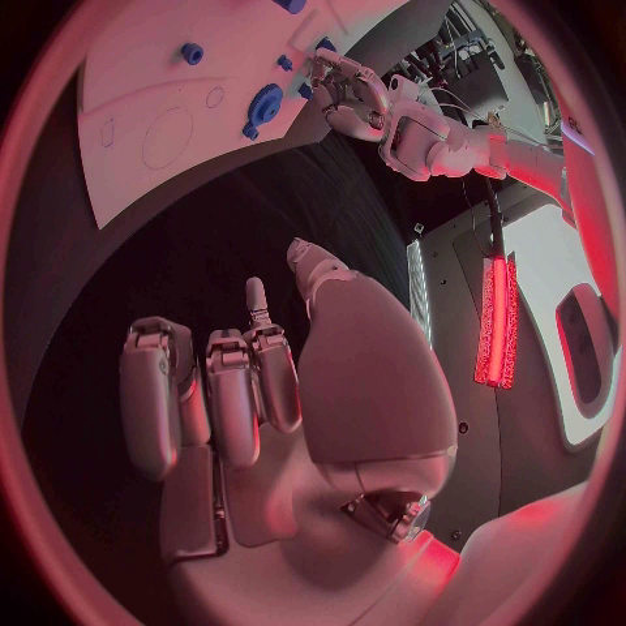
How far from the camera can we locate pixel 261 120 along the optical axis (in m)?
0.207

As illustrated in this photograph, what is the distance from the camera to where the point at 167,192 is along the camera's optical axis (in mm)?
187

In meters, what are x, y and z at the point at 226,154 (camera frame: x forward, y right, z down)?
(0.248, -0.149, -0.230)

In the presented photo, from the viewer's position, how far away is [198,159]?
0.186 meters

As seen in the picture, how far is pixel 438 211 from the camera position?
225.2cm

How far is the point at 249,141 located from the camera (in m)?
0.258

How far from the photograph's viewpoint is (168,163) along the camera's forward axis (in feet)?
0.464

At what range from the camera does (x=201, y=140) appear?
0.522ft

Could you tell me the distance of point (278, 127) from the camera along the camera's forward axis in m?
0.291

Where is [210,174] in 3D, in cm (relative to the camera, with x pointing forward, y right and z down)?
(25.5, -18.0, -20.5)

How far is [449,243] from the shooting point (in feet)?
6.574
